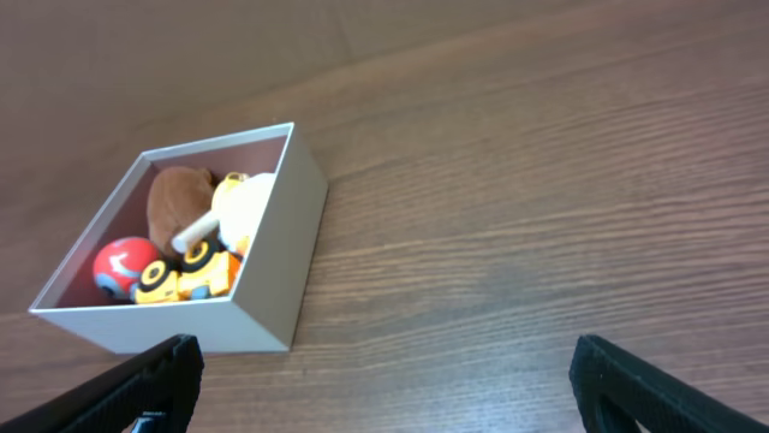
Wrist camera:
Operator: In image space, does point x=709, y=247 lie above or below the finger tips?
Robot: Above.
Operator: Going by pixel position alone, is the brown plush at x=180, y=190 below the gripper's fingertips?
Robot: No.
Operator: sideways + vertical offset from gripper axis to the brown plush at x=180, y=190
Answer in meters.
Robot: Left by 0.197 meters, down by 0.064 meters.
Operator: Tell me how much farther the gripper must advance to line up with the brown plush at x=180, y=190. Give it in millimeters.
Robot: 280 millimeters.
